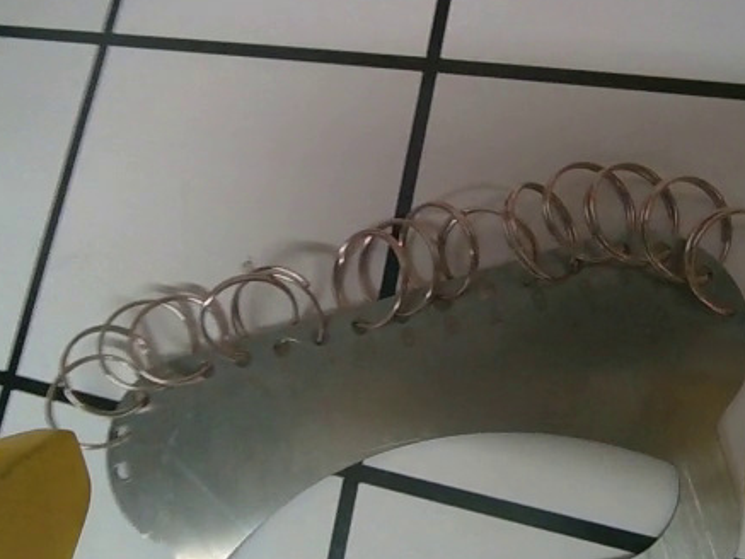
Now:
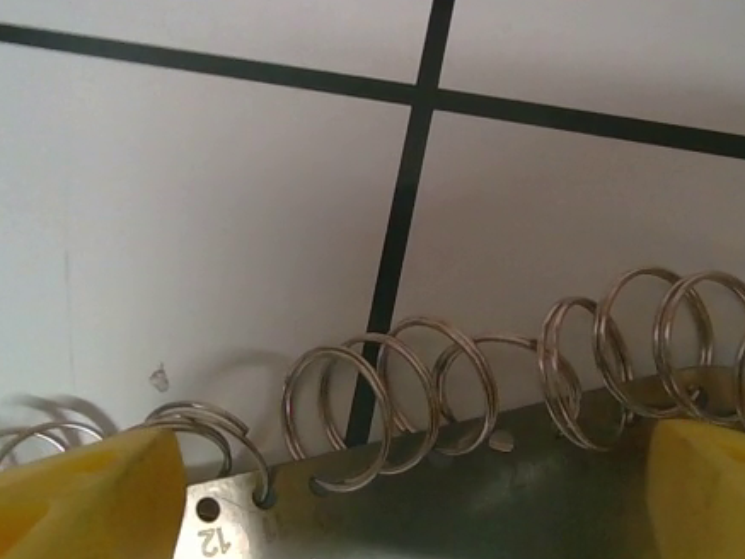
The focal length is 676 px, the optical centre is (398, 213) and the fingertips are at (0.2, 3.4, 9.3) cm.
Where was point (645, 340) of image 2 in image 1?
[580, 212]
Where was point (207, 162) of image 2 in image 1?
[280, 117]
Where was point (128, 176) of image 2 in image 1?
[226, 130]
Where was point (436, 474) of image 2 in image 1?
[438, 312]
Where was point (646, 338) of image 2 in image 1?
[581, 211]
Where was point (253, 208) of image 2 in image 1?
[312, 145]
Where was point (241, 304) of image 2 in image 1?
[304, 208]
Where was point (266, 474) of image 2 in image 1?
[322, 321]
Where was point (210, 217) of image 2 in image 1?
[282, 153]
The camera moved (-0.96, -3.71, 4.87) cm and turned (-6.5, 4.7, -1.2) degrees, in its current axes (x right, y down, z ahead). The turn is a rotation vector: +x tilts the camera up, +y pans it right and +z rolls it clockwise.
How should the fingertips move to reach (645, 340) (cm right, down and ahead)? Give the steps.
Same point in image 1: (580, 212)
Lens distortion: small
Corrected for the turn = (580, 212) rotated by (6.5, -4.7, 1.2) degrees = (523, 139)
Shift in y = 139 − 340 = -201 px
Pixels from centre = 139 − 213 = -74 px
Depth = (focal length × move down − pixels from centre × move ahead) / shift = (676 × (-3.71) − (-74) × 4.87) / (-201) = (-2507.96 − (-360.38)) / (-201) = -2147.58 / (-201) = 10.7 cm
Right of the camera = (x − centre x) × depth / focal length = (645 − 398) × 10.7 / 676 = 3.9 cm
Down from the camera = (y − centre y) × depth / focal length = (340 − 213) × 10.7 / 676 = 2.0 cm
Offset = (right, down, depth) − fingertips = (3.9, 2.0, 10.7) − (0.2, 3.4, 9.3) = (3.7, -1.4, 1.4) cm
Between the fingers? no
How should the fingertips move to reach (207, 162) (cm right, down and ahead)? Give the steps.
Same point in image 1: (280, 117)
Lens distortion: small
Corrected for the turn = (280, 117) rotated by (6.5, -4.7, 1.2) degrees = (221, 31)
Shift in y = 31 − 162 = -131 px
Pixels from centre = 31 − 213 = -182 px
Depth = (focal length × move down − pixels from centre × move ahead) / shift = (676 × (-3.71) − (-182) × 4.87) / (-131) = (-2507.96 − (-886.34)) / (-131) = -1621.62 / (-131) = 12.4 cm
Right of the camera = (x − centre x) × depth / focal length = (207 − 398) × 12.4 / 676 = -3.5 cm
Down from the camera = (y − centre y) × depth / focal length = (162 − 213) × 12.4 / 676 = -0.9 cm
Offset = (right, down, depth) − fingertips = (-3.5, -0.9, 12.4) − (0.2, 3.4, 9.3) = (-3.7, -4.3, 3.1) cm
Between the fingers? no
